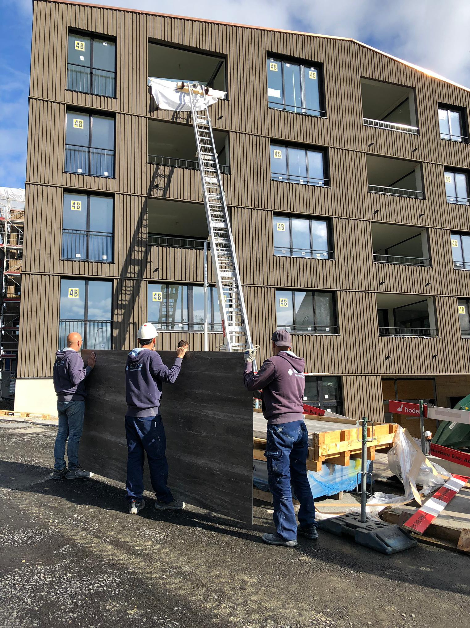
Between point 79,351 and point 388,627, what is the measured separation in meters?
5.52

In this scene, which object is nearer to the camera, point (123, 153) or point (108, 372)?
point (108, 372)

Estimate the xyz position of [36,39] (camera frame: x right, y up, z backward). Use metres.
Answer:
(-7.61, 10.52, -17.16)

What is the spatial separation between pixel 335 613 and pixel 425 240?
2144 cm

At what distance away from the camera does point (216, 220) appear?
55.6 ft

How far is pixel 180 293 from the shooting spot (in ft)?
58.7

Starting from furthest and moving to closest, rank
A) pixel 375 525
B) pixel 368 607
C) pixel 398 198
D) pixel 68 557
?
pixel 398 198
pixel 375 525
pixel 68 557
pixel 368 607

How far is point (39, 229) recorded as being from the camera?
53.7 ft

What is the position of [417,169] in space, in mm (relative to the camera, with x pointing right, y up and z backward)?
(9227, 7277, -22562)

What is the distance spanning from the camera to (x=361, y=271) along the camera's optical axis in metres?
20.3

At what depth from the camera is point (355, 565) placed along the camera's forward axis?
4020 mm

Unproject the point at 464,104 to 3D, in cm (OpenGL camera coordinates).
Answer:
(1232, 1124, -2397)

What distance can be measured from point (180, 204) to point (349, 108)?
31.8 ft

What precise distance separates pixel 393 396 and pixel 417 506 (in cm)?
1746

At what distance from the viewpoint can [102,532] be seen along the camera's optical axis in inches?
179

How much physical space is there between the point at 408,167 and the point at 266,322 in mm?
11864

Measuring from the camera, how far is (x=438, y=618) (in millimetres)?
3191

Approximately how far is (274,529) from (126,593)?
2024 millimetres

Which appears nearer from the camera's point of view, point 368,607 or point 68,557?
point 368,607

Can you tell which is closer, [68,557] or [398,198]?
[68,557]

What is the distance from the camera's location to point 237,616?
3.11 m

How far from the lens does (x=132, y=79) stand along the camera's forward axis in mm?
18250

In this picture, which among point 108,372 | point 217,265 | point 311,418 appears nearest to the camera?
point 108,372
